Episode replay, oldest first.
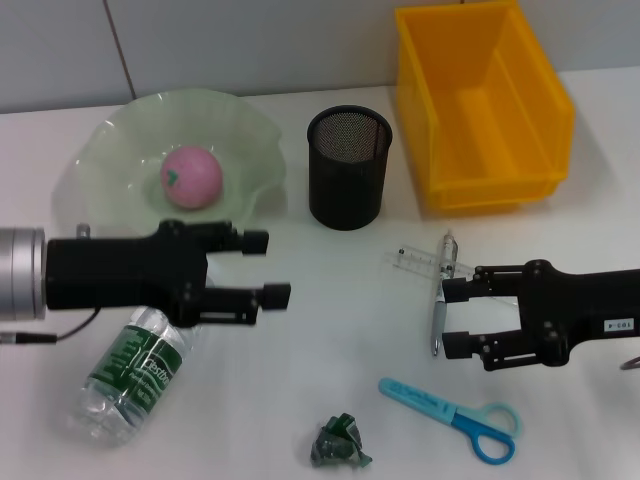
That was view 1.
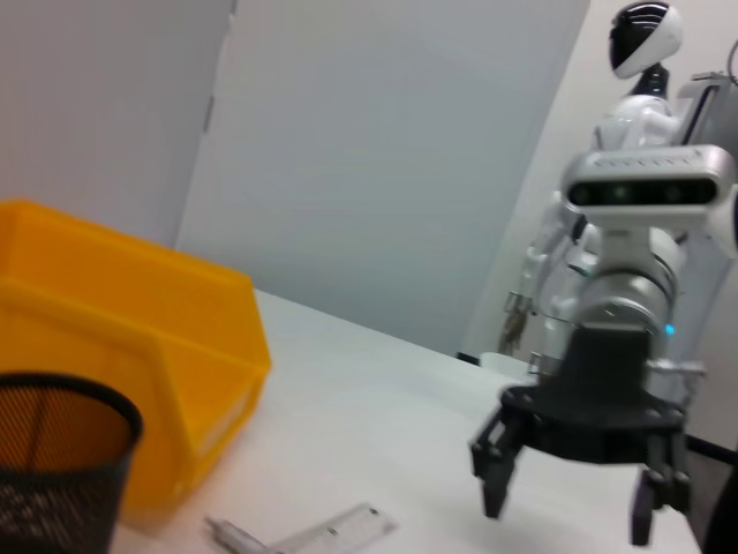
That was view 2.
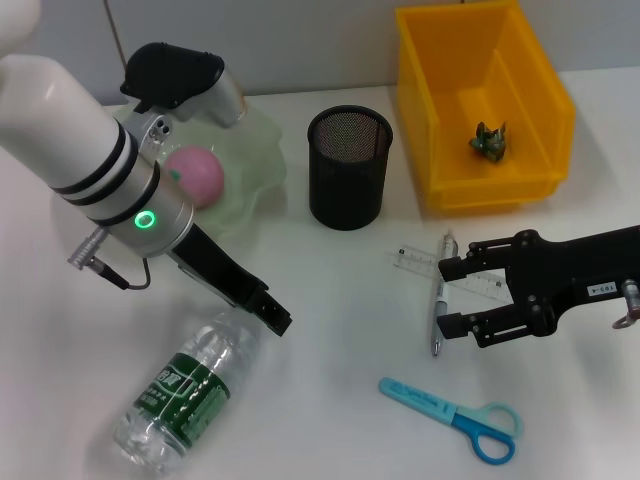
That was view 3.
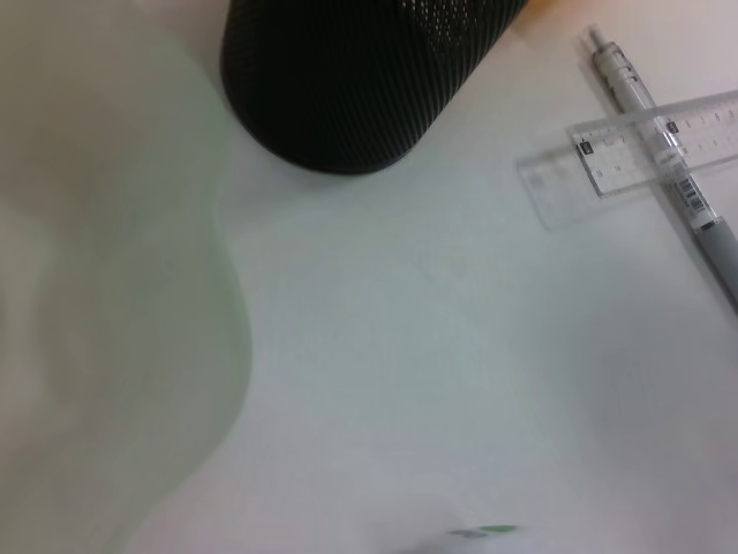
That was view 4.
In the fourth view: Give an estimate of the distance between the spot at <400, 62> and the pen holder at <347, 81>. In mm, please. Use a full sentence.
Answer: The direct distance between the spot at <400, 62> and the pen holder at <347, 81> works out to 17 millimetres.
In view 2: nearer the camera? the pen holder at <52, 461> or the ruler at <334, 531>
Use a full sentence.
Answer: The nearer to the camera, of the pen holder at <52, 461> and the ruler at <334, 531>, is the pen holder.
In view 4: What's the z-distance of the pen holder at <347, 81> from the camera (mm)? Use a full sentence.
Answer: The pen holder at <347, 81> sits 198 millimetres from the camera.
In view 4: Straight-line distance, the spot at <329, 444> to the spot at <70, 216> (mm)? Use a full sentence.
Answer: distance from the spot at <329, 444> to the spot at <70, 216> is roughly 103 millimetres
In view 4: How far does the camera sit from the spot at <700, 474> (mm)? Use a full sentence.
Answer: Relative to the camera, the spot at <700, 474> sits at a depth of 256 millimetres.
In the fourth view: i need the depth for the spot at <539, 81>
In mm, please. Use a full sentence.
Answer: The spot at <539, 81> is at a depth of 288 millimetres.
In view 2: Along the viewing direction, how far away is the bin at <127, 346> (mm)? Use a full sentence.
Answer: The bin at <127, 346> is at a depth of 375 millimetres.
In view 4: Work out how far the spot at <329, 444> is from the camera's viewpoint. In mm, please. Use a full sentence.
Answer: In camera coordinates, the spot at <329, 444> has a depth of 219 millimetres.
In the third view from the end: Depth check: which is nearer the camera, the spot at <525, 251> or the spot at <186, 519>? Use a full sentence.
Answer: Of the spot at <525, 251> and the spot at <186, 519>, the lower depth value goes to the spot at <186, 519>.
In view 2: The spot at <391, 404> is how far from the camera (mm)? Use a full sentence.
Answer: From where the picture was taken, the spot at <391, 404> is about 653 millimetres away.
